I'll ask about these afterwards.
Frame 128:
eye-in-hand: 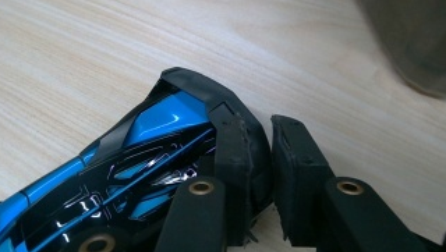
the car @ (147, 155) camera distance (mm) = 109
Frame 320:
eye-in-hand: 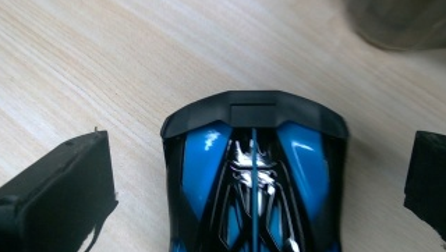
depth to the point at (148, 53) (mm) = 161
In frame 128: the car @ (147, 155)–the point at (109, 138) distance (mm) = 17
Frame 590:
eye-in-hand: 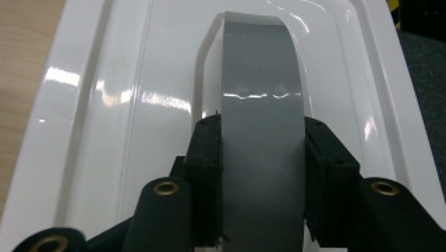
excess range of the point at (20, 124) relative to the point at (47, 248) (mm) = 162
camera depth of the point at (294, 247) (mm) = 88
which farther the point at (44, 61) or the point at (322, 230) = point at (44, 61)
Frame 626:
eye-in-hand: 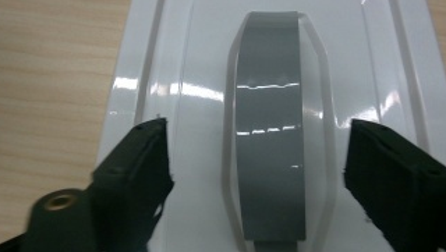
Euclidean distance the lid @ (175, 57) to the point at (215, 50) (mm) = 23
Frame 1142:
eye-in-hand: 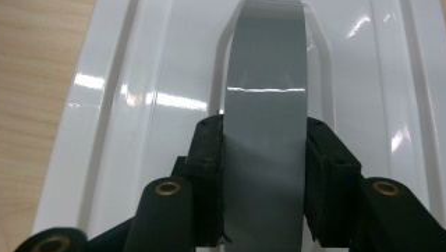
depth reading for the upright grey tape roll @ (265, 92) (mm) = 82
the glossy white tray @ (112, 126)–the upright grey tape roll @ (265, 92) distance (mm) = 93
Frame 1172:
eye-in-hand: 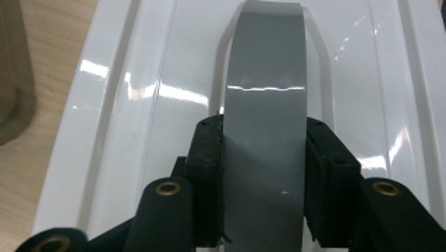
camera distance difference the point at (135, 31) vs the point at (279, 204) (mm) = 117
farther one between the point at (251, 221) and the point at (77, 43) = point at (77, 43)
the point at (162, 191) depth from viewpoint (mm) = 70
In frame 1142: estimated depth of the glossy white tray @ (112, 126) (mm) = 148
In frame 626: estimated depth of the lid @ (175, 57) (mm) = 167
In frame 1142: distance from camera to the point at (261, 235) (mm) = 84
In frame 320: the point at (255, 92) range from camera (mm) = 96
